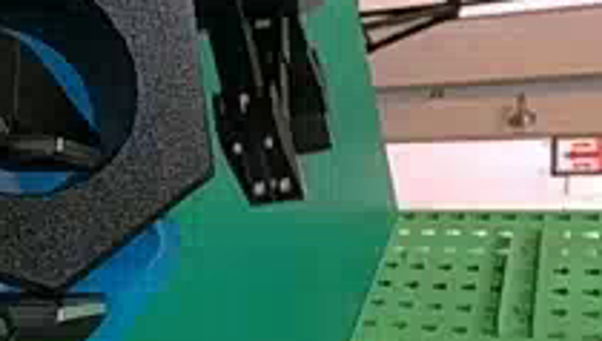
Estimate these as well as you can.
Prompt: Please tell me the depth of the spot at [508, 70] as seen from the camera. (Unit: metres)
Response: 2.018 m

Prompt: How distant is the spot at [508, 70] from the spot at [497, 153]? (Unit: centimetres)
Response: 52.2 cm

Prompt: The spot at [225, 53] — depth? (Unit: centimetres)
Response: 37.6 cm

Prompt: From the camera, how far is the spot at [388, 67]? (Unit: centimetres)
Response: 226.2 cm

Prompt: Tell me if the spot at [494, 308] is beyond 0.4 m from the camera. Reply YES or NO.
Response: YES

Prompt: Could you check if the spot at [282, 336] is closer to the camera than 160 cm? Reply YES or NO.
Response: YES

